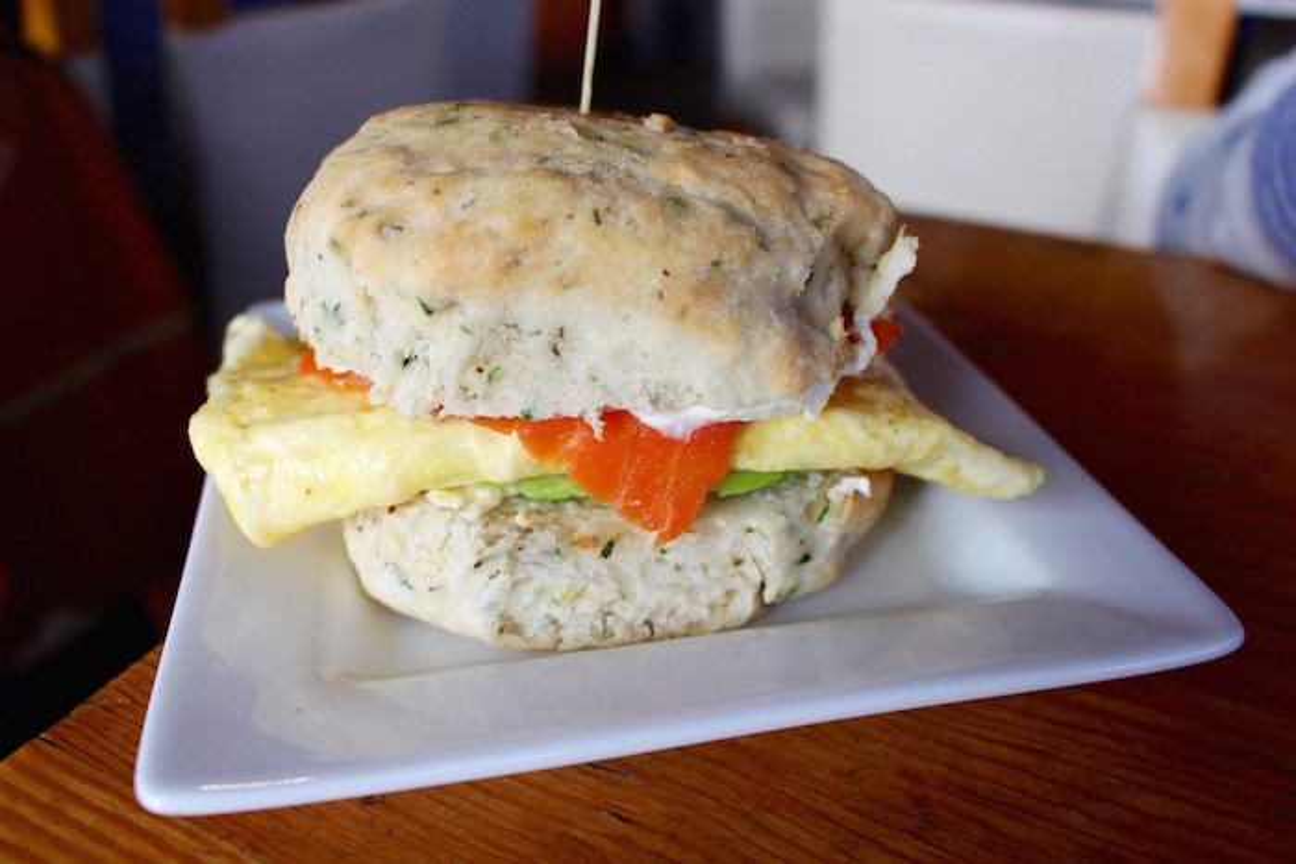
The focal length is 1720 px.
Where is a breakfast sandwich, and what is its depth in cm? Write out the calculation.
Position in the image: (582, 376)
Endpoints: (226, 369), (1034, 465)
Size in the image = √((1034 − 226)² + (465 − 369)²) = 814 px
Physical size ≈ 13.9 cm
Distance from the camera = focal length × physical size / size in the image = 1720 × 13.9 / 814 = 29.4 cm
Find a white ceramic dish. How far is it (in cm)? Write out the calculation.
Position in the image: (810, 663)
Endpoints: (150, 715), (1180, 567)
Size in the image = √((1180 − 150)² + (715 − 567)²) = 1041 px
Physical size ≈ 17.1 cm
Distance from the camera = focal length × physical size / size in the image = 1720 × 17.1 / 1041 = 28.3 cm
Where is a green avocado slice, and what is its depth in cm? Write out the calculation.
Position in the image: (573, 491)
Endpoints: (515, 489), (785, 476)
Size in the image = √((785 − 515)² + (489 − 476)²) = 270 px
Physical size ≈ 4.7 cm
Distance from the camera = focal length × physical size / size in the image = 1720 × 4.7 / 270 = 29.9 cm
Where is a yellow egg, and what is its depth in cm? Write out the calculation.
Position in the image: (404, 457)
Endpoints: (189, 435), (1034, 472)
Size in the image = √((1034 − 189)² + (472 − 435)²) = 846 px
Physical size ≈ 14.7 cm
Distance from the camera = focal length × physical size / size in the image = 1720 × 14.7 / 846 = 29.9 cm
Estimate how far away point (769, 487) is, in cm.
31.4
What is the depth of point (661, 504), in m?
0.295
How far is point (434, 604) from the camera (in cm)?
29.9
